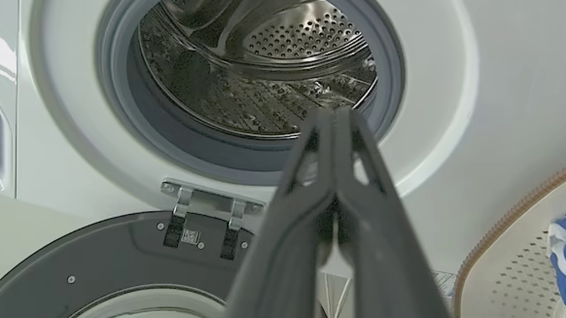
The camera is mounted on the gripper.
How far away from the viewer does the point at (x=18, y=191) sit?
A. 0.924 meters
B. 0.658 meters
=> B
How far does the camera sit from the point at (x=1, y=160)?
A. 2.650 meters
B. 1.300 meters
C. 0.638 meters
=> C
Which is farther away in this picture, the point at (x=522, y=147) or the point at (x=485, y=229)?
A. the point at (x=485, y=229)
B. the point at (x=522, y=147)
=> A
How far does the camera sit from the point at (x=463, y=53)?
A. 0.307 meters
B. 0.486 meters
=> B
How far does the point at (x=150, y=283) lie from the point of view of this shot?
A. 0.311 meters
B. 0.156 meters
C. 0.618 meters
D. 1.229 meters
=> C
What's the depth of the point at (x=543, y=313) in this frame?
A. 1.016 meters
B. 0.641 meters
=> B
